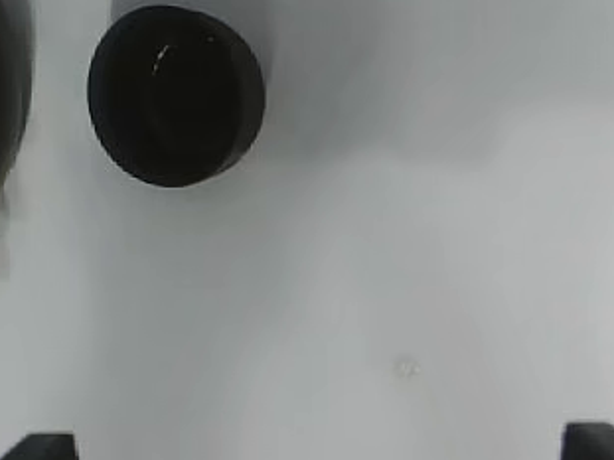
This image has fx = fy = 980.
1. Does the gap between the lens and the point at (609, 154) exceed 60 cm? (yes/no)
no
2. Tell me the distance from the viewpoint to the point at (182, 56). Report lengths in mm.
approximately 288 mm
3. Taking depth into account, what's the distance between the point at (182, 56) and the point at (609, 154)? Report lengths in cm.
approximately 12.3 cm
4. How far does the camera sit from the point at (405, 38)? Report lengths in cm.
approximately 27.6 cm
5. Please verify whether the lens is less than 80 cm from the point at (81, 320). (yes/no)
yes
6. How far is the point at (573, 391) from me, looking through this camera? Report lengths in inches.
approximately 10.9 in
